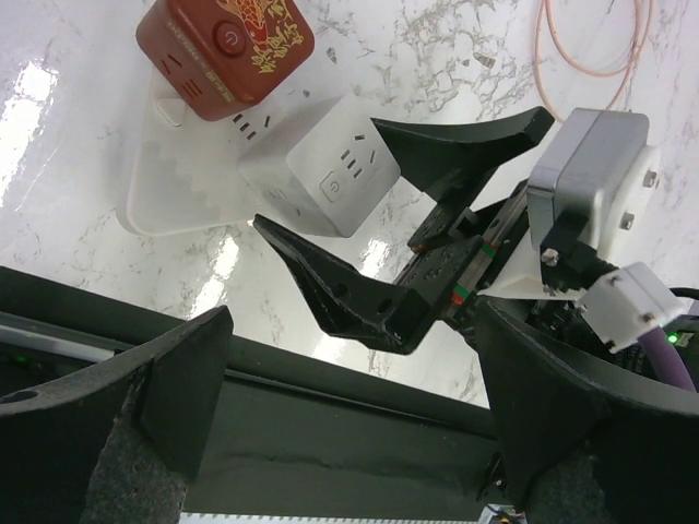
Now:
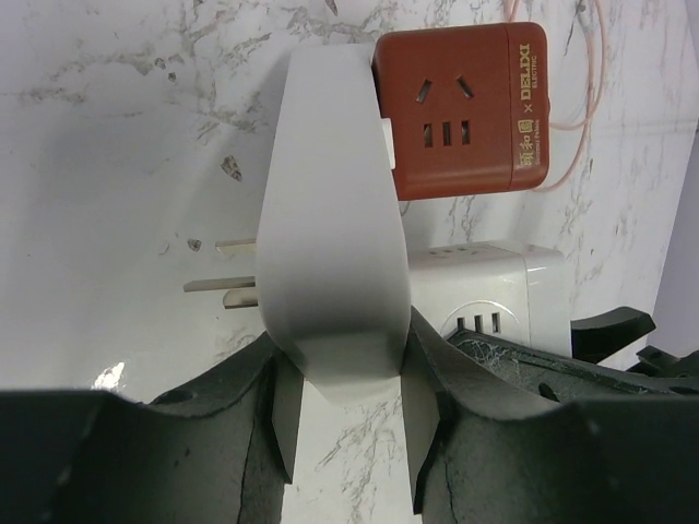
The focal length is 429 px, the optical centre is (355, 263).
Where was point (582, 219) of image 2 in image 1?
hidden
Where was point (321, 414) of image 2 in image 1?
[365, 224]
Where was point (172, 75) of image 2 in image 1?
out of view
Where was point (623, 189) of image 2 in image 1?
[668, 147]
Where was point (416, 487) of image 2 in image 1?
on the gripper
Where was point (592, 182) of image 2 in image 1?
hidden
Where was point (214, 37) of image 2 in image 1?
out of view
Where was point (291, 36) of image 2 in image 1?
out of view
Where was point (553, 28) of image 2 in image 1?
out of view
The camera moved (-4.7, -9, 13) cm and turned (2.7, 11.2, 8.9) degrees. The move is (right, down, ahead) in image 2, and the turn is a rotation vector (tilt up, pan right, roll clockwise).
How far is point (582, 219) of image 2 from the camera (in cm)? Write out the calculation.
In image 1: hidden, so can't triangulate
Depth ~ 42.9 cm
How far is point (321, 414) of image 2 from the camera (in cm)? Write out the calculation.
In image 1: (365, 224)
Lens distortion: small
Without the rotation = (365, 224) rotated by (-2.7, -11.2, -8.9) degrees = (276, 249)
Disparity in y = 249 - 414 = -165 px
Pixels from centre = 249 - 263 = -14 px
Depth = (focal length * move down - pixels from centre * move ahead) / disparity = (429 * (-9) - (-14) * 13) / (-165) = (-3861 - (-182)) / (-165) = -3679 / (-165) = 22.3 cm
